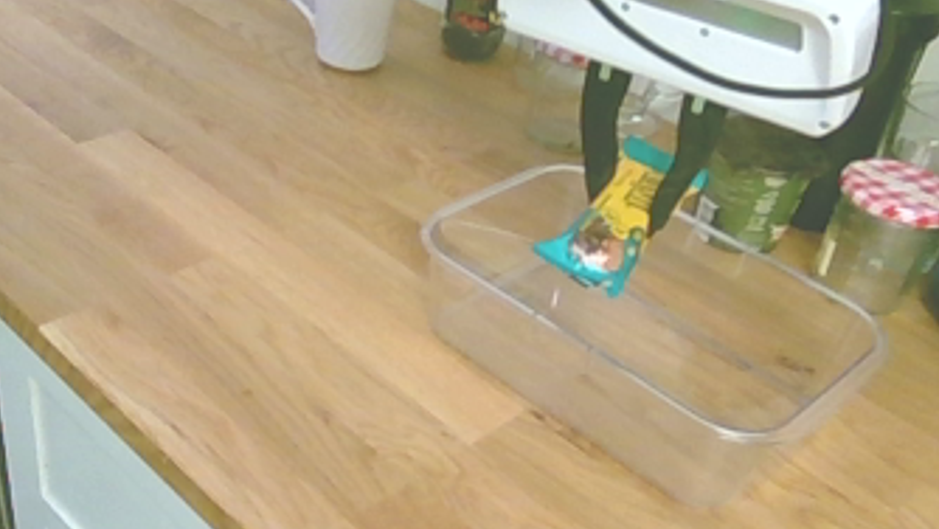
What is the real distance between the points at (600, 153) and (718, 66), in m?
0.094
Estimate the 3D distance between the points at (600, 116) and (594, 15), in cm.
6.0
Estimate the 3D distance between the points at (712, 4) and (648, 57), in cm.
4.4
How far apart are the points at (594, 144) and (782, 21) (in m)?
0.132
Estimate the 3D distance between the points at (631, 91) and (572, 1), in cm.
6.3
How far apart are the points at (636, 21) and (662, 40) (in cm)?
1.7
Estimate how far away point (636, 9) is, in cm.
57.8
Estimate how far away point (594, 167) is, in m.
0.648
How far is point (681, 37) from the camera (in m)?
0.570
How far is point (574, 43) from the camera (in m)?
0.611
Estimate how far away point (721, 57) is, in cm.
56.2
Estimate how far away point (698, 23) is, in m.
0.561
